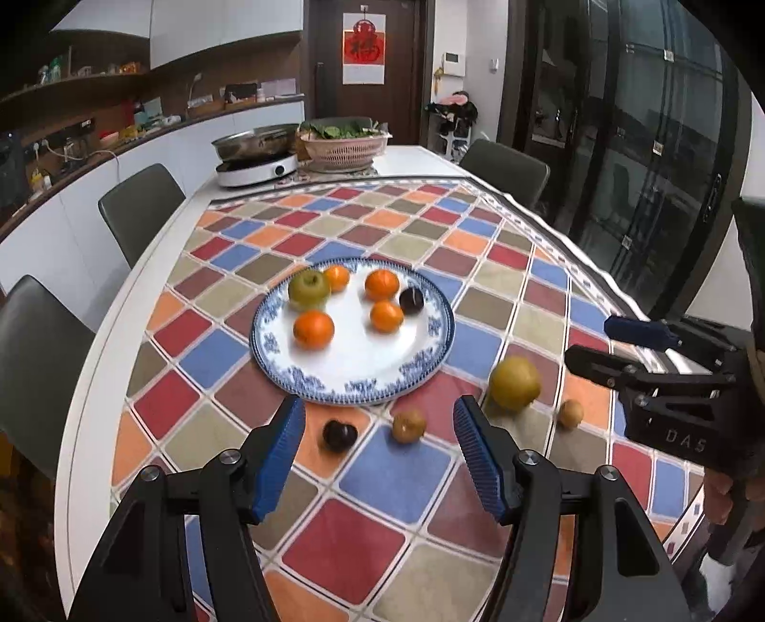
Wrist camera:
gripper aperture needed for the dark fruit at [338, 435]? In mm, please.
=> 25
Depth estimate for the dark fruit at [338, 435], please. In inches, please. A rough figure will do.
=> 8
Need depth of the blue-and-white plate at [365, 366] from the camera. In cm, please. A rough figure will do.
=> 28
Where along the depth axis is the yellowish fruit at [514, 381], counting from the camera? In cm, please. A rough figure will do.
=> 22
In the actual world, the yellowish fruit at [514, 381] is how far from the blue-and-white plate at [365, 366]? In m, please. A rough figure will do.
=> 0.14
